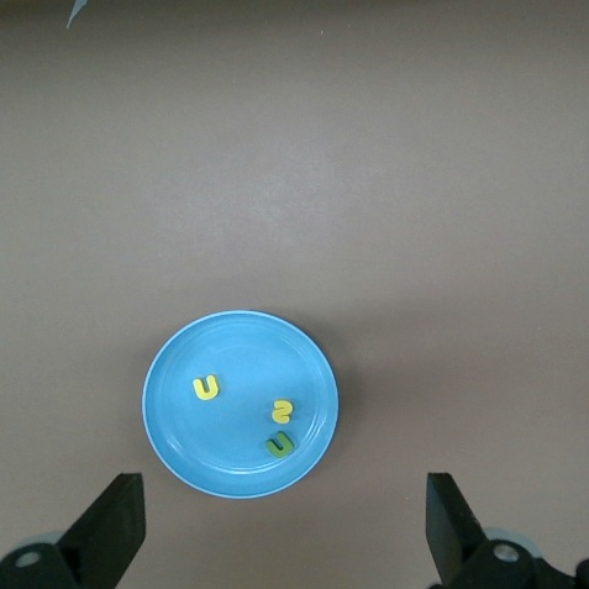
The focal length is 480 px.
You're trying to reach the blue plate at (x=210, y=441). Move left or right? I'm going with left.
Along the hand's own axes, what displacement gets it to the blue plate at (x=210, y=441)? You'd move 104mm left, 116mm down and 334mm forward.
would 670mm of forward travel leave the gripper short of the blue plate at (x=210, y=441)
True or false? false
